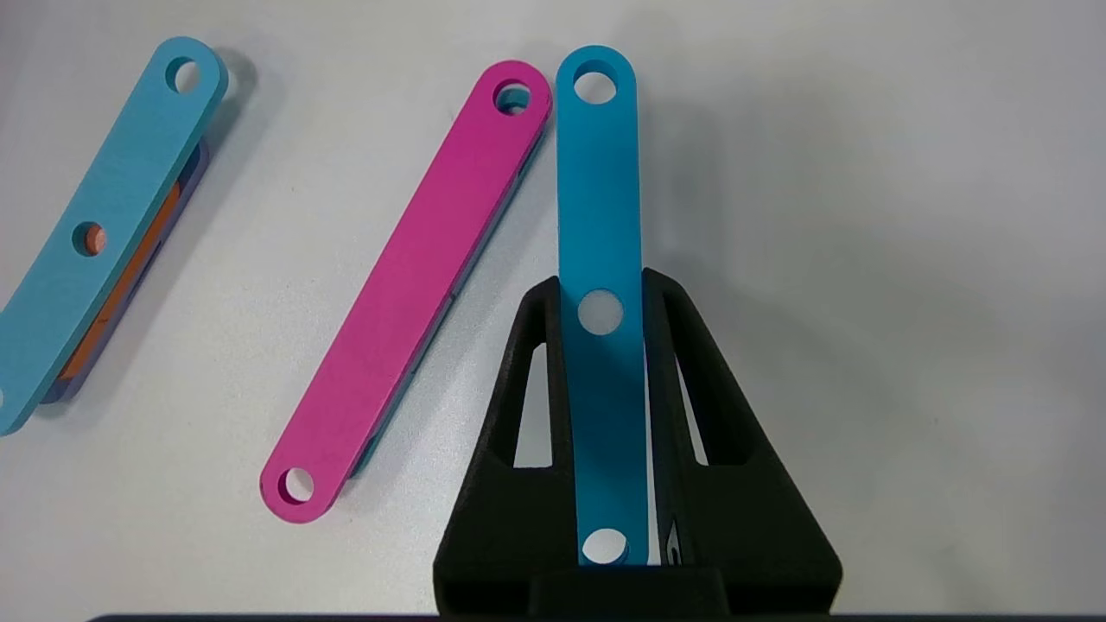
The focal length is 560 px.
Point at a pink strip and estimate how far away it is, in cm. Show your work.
Location: (407, 295)
Edges: (284, 520), (533, 67)
Span in pixels = √((533 - 284)² + (520 - 67)²) = 517 px
True span ≈ 13.0 cm
Depth = focal length · true span / span in pixels = 560 · 13.0 / 517 = 14.1 cm
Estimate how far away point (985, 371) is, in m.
0.143
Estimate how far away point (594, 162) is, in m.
0.129
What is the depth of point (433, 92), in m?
0.153
